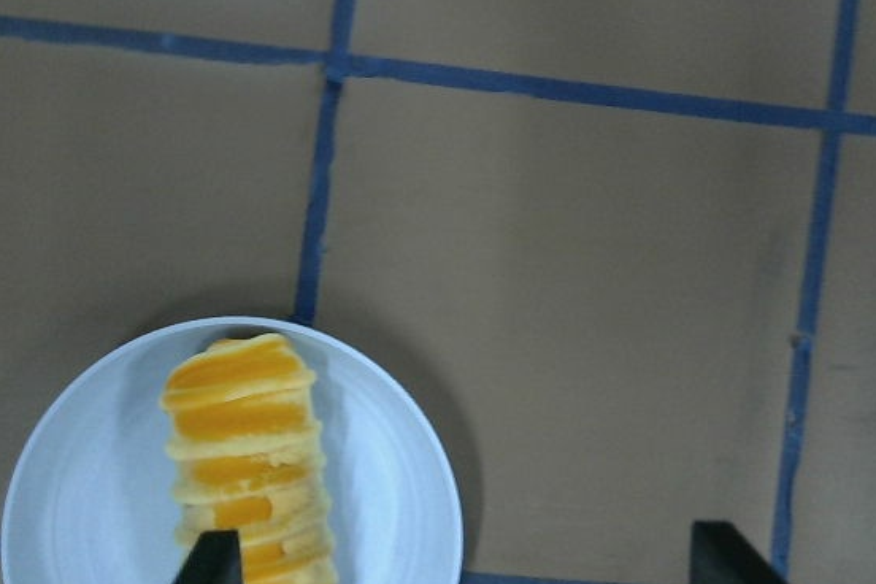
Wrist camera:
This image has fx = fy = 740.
Operator: Is the plate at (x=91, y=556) further left than the gripper is? Answer yes or no.
Robot: yes
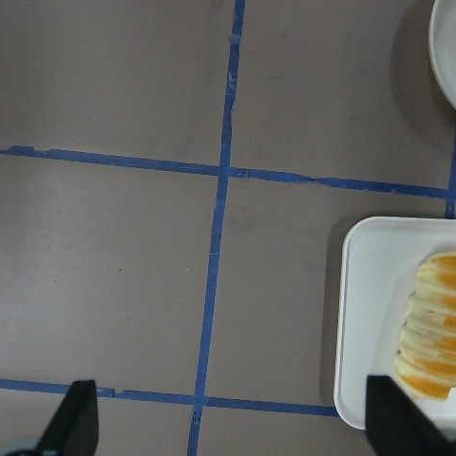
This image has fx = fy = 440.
Operator: Is the bread at (x=446, y=303) further left than the gripper is? Answer yes or no.
Robot: no
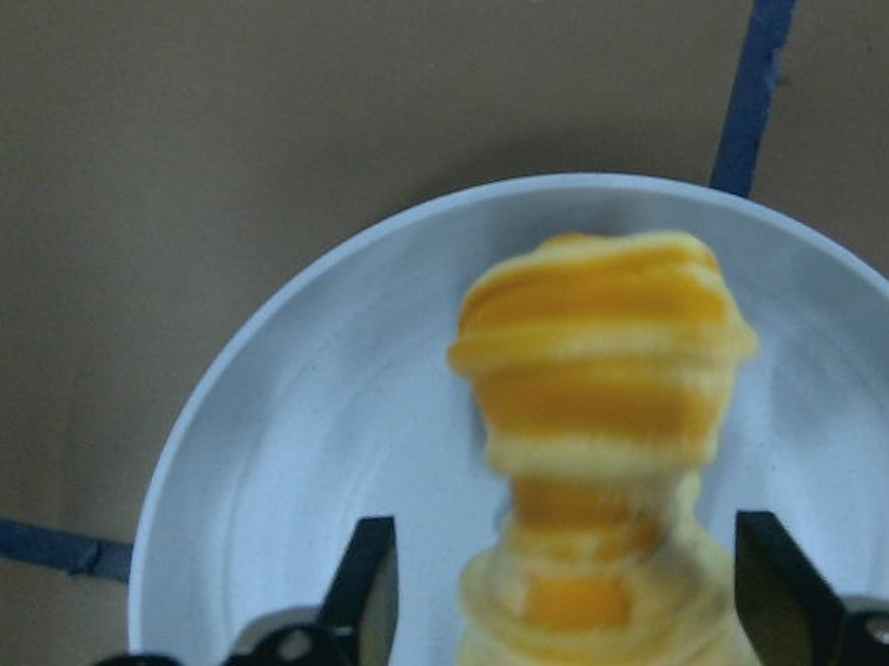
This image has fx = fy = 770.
Operator: Is the plate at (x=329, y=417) further left than the gripper is? Answer yes or no.
Robot: yes
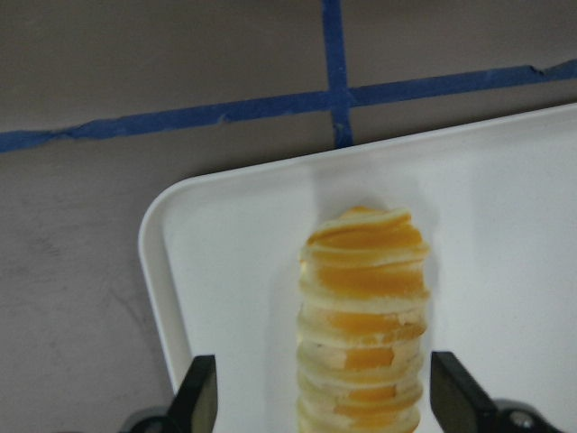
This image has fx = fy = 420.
Operator: Is the plate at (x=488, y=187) further left than the gripper is? Answer yes or no.
Robot: no
